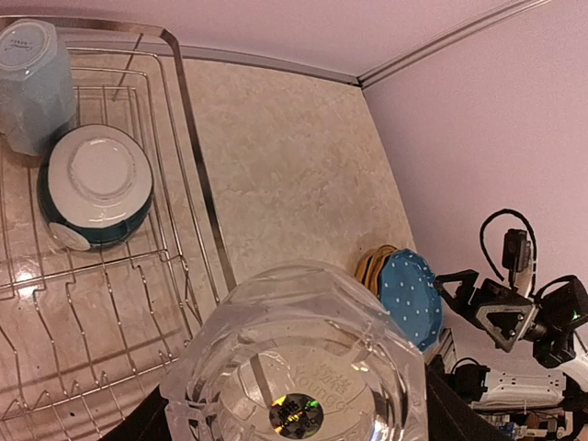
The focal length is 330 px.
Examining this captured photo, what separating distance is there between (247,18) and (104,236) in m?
0.383

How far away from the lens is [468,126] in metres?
0.686

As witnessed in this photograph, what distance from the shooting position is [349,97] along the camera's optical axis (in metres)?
0.714

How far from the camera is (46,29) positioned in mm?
158

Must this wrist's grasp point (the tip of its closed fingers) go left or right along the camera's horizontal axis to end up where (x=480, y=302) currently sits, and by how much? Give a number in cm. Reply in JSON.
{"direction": "right", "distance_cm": 23.3}

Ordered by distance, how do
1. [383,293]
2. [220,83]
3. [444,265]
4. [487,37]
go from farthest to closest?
[444,265]
[487,37]
[383,293]
[220,83]

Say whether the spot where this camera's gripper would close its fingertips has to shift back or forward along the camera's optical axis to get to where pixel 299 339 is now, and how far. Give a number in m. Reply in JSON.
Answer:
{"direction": "back", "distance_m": 0.020}

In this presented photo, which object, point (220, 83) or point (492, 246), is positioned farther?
point (492, 246)

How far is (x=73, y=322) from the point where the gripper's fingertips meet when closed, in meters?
0.267

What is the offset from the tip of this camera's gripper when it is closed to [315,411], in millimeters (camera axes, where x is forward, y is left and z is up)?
(-24, -4, 4)

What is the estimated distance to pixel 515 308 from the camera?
0.321 meters

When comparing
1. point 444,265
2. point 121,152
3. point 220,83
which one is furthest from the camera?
point 444,265

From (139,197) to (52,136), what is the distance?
4.04 inches

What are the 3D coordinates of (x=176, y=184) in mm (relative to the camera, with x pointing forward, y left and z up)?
(368, 140, 44)

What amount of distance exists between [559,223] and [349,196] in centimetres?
51.3

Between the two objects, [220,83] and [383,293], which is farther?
[383,293]

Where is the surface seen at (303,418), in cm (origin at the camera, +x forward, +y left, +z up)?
(7.0, -0.2, -4.9)

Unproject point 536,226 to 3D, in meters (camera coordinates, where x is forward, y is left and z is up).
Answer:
(0.619, -0.567, -0.012)

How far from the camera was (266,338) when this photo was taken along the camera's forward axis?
0.243 feet

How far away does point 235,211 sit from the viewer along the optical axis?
0.419 metres

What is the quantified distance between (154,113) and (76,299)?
0.238m

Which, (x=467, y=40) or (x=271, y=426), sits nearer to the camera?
(x=271, y=426)

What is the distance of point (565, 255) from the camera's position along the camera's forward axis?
1.890 feet

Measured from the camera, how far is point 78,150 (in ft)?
0.692

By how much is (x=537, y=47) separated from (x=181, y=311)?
33.75 inches

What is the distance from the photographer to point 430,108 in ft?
2.431

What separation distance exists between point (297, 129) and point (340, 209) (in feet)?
0.534
